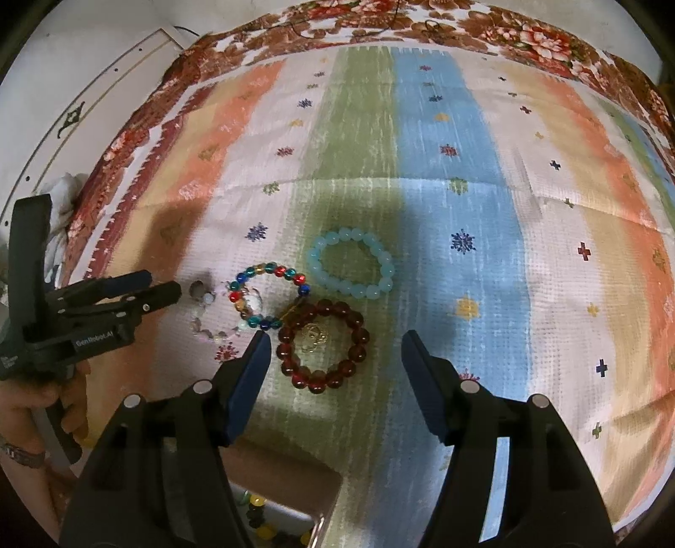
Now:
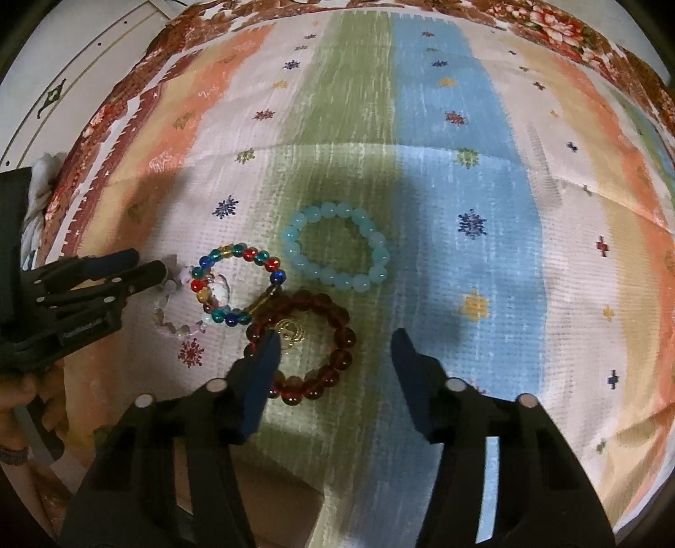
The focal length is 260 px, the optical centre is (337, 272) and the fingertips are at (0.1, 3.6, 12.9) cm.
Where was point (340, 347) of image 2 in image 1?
[357, 343]
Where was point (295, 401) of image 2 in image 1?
[320, 390]
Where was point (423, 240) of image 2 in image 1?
[422, 256]
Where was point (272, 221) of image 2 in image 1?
[297, 244]
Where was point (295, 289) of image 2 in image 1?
[318, 299]
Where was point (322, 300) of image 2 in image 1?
[341, 307]
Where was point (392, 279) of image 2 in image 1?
[398, 288]
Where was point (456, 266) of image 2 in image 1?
[450, 276]
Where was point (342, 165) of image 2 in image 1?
[354, 197]
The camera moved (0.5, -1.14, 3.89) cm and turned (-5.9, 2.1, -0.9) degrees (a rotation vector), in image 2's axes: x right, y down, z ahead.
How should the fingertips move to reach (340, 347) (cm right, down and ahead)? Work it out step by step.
In image 1: (357, 343)
Lens distortion: small
With the camera's turn undone = (357, 343) rotated by (5.9, -2.1, 0.9) degrees = (346, 315)
Shift in y = 315 - 347 = -32 px
Pixels from centre = 315 - 272 = 43 px
Depth = (focal length · move down - pixels from centre · move ahead) / shift = (260 · (-1.14) - 43 · 3.89) / (-32) = (-296.4 - 167.27) / (-32) = -463.67 / (-32) = 14.5 cm
Right of the camera = (x - centre x) · depth / focal length = (340 - 337) · 14.5 / 260 = 0.2 cm
Down from the camera = (y - centre y) · depth / focal length = (347 - 272) · 14.5 / 260 = 4.2 cm
From the fingertips = (right, down, depth) - fingertips = (0.2, 4.2, 14.5) - (0.1, 3.6, 12.9) = (0.1, 0.6, 1.6) cm
If I closed now, would that point be between the fingertips? maybe
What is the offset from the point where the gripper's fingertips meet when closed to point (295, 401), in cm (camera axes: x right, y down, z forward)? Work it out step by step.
In image 1: (320, 390)
Lens distortion: too large to triangulate
Estimated depth ≈ 14.3 cm
Right of the camera ≈ -2.6 cm
Down from the camera ≈ 7.9 cm
From the fingertips = (right, down, depth) - fingertips = (-2.6, 7.9, 14.3) - (0.1, 3.6, 12.9) = (-2.7, 4.3, 1.4) cm
If I closed now, would that point be between the fingertips? no
